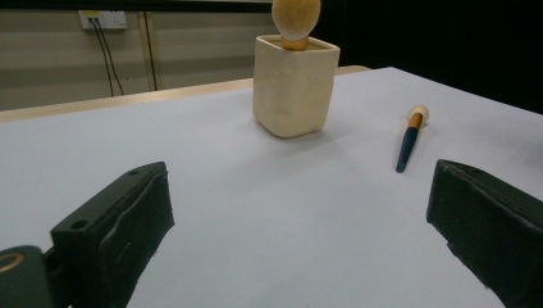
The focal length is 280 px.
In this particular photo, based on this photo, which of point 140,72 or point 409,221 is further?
point 140,72

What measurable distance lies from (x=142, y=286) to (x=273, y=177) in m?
0.150

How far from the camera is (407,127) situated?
15.12 inches

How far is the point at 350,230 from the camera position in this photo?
232 millimetres

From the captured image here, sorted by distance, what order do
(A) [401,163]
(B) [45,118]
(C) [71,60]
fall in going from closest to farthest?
(A) [401,163], (B) [45,118], (C) [71,60]

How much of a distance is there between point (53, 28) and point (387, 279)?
4.729 feet

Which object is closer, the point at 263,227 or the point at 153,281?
the point at 153,281

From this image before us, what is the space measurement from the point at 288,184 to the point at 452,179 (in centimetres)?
20.0

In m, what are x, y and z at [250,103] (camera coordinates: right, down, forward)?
(-0.034, -0.080, 0.440)

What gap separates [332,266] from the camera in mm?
201

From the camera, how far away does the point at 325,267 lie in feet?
0.656

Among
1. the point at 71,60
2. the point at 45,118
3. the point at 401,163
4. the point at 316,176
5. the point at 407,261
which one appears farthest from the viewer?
the point at 71,60

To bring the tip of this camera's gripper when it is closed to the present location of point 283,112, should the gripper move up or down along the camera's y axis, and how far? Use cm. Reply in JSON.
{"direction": "up", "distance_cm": 5.7}

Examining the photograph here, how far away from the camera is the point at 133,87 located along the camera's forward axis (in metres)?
1.399

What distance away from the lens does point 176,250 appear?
0.659 ft

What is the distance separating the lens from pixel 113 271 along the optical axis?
62mm

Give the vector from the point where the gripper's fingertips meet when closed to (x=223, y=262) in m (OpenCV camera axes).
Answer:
(-0.044, 0.069, 0.083)

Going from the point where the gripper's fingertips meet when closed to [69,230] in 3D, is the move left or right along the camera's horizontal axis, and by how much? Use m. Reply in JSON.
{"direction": "left", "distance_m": 0.050}

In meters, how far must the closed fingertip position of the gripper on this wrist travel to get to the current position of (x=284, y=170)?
0.183

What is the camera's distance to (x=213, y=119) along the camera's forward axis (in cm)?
38.2

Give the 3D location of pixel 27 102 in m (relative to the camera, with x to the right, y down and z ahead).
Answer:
(-1.021, -0.218, 1.152)

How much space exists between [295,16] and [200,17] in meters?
1.387

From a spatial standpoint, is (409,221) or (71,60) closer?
(409,221)

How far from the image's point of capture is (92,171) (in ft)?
0.881

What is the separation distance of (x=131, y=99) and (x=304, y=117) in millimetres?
312

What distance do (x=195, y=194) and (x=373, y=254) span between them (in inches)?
6.23

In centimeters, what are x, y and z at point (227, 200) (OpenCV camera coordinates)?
(-4.0, 4.2, 25.0)
